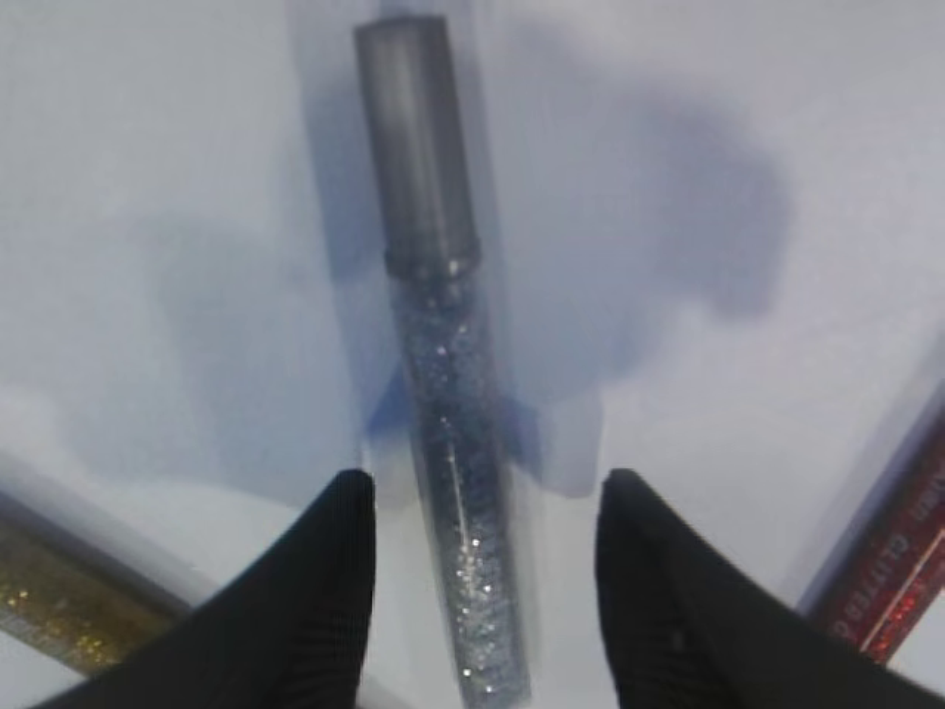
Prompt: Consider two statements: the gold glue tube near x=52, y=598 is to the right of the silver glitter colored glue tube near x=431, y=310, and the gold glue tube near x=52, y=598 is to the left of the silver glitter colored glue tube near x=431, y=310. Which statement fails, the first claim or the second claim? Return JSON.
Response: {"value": "the first claim"}

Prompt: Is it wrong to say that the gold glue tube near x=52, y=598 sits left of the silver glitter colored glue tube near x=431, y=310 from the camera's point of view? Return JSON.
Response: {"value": "no"}

